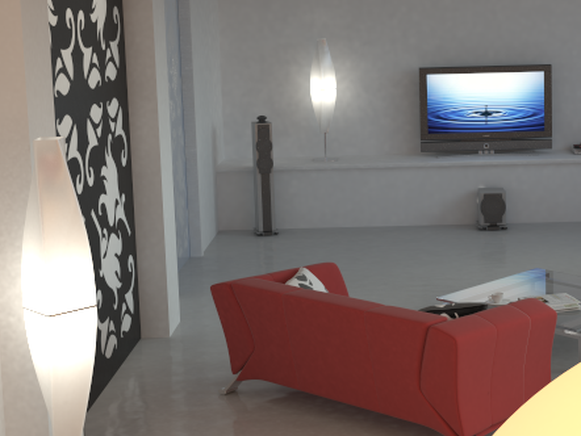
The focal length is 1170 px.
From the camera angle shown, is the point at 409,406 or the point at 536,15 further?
the point at 536,15

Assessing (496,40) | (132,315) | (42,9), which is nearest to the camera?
(42,9)

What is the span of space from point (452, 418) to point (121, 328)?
8.94ft

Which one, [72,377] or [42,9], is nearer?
[72,377]

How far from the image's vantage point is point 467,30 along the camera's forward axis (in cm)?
1192

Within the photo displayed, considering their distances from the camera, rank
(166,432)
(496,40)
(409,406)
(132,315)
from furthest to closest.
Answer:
(496,40) > (132,315) > (166,432) > (409,406)

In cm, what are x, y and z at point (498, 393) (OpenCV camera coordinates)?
(107, 90, 598)

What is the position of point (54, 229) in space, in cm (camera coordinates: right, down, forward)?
(-98, 4, 495)

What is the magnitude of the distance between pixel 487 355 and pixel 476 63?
21.8 feet

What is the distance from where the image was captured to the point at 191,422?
21.8ft

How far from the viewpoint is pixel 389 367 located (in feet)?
19.7

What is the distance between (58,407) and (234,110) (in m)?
7.44

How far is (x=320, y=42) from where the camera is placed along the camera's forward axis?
11.7m

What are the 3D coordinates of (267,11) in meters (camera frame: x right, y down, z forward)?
(-0.24, -2.15, 12.06)

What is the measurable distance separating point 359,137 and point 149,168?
451 cm

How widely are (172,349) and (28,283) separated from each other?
302 centimetres

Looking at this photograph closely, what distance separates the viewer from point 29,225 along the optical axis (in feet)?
16.5

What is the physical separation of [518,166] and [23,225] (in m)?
7.15

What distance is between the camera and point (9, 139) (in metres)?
5.23

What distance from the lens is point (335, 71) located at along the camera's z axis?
39.7ft

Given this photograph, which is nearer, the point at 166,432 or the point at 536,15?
the point at 166,432

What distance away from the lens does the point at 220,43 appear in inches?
479

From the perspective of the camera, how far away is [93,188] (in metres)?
7.09
